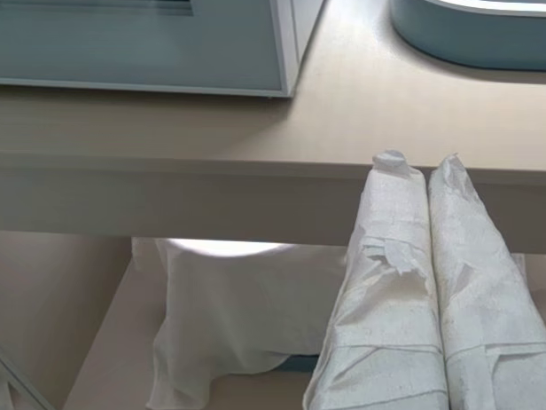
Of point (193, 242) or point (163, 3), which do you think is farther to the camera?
point (193, 242)

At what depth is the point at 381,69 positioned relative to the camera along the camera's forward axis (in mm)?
503

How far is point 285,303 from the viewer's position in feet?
2.432

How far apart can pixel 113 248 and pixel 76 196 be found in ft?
1.708

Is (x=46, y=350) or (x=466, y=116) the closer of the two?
(x=466, y=116)

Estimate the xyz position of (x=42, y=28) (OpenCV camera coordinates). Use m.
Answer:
(-0.171, -0.133, 0.479)

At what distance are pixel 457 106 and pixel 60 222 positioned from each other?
0.349 metres

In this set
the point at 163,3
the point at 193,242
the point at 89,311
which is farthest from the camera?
the point at 89,311

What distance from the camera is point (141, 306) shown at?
98.0 centimetres

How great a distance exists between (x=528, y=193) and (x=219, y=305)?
45.8 centimetres

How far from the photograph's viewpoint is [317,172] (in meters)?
0.432

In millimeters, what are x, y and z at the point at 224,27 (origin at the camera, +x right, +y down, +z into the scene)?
(-33, -129, 437)

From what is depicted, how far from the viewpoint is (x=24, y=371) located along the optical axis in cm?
79.8

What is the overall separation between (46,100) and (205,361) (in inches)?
17.59

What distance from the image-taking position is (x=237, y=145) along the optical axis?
0.451 m

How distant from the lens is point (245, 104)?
485 millimetres

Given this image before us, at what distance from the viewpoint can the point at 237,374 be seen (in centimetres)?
84.7

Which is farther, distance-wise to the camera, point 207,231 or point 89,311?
point 89,311

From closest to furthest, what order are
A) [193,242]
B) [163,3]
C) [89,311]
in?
[163,3], [193,242], [89,311]

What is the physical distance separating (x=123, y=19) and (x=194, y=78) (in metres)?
0.064

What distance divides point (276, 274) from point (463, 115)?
34.8 centimetres

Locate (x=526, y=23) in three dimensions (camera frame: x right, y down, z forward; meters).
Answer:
(0.208, -0.150, 0.451)

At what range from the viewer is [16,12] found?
474 mm
